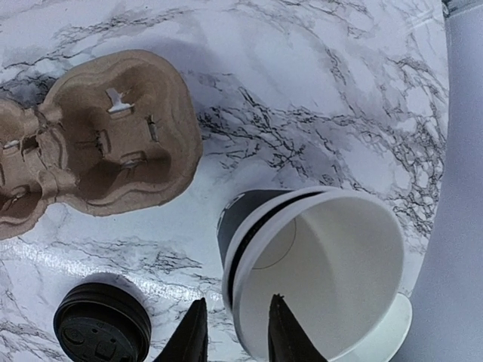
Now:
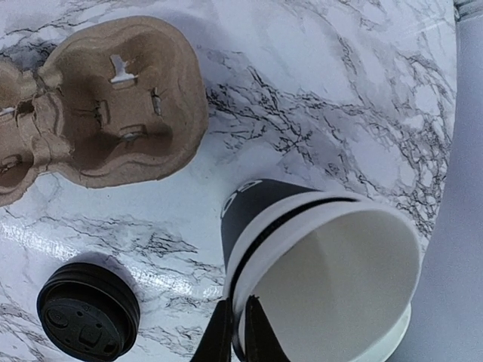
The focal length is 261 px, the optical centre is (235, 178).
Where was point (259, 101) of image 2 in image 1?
[252, 120]
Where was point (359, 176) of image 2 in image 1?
[354, 184]
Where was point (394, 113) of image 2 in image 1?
[386, 119]
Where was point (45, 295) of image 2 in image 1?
[61, 315]
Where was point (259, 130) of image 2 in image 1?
[253, 148]
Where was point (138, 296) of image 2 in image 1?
[148, 311]
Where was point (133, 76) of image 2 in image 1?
[130, 105]
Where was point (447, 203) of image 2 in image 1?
[445, 201]
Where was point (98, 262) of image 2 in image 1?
[109, 281]
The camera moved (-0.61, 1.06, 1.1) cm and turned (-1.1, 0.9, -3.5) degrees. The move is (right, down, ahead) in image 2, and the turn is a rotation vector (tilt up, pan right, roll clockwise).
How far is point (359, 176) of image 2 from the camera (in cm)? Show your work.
Match in image 1: (354, 184)
Lens distortion: too large to triangulate
Estimated depth ≈ 23.6 cm
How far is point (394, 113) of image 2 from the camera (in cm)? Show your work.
Match in image 1: (386, 119)
Lens distortion: too large to triangulate
Estimated depth ≈ 24.1 cm
